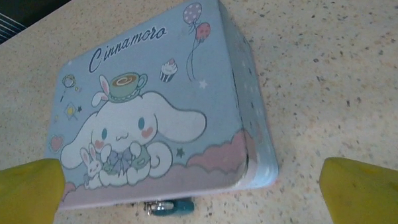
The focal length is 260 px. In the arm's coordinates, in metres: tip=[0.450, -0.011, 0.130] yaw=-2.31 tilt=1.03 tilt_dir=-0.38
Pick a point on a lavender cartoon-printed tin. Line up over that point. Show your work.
Lavender cartoon-printed tin: at (153, 112)
Where the gripper would land: (236, 180)
Error right in the image: about -0.053 m
Error up in the image: about 0.044 m
Image right, in the arm's axes = (cos(yaw), sin(yaw)) = (cos(-2.31), sin(-2.31)) = (-0.674, -0.739)
Image up, in the arm's axes = (-sin(yaw), cos(yaw)) = (0.739, -0.674)
Move = error right * image right + error up * image up = -0.053 * (-0.674, -0.739) + 0.044 * (0.739, -0.674) = (0.068, 0.010) m
Target = tip + move = (0.450, -0.011) + (0.068, 0.010) = (0.518, -0.001) m
Length of the move = sqrt(0.068^2 + 0.010^2) = 0.069 m
Lined up to begin with (within 0.02 m)? 0.069 >= 0.02, so no
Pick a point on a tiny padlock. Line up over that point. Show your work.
Tiny padlock: at (170, 207)
Where the gripper would land: (236, 180)
Error right in the image: about -0.071 m
Error up in the image: about -0.012 m
Image right, in the arm's axes = (cos(yaw), sin(yaw)) = (cos(-2.31), sin(-2.31)) = (-0.674, -0.739)
Image up, in the arm's axes = (-sin(yaw), cos(yaw)) = (0.739, -0.674)
Move = error right * image right + error up * image up = -0.071 * (-0.674, -0.739) + (-0.012) * (0.739, -0.674) = (0.039, 0.061) m
Target = tip + move = (0.450, -0.011) + (0.039, 0.061) = (0.489, 0.050) m
Length of the move = sqrt(0.039^2 + 0.061^2) = 0.072 m
Lined up to begin with (within 0.02 m)? 0.072 >= 0.02, so no
